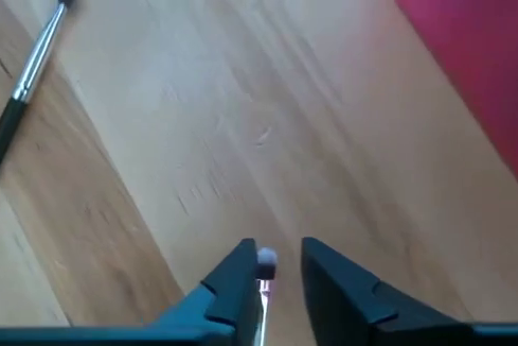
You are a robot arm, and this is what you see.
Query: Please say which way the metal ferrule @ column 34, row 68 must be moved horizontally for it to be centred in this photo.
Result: Right
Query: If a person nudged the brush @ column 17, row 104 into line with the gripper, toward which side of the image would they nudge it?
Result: Right
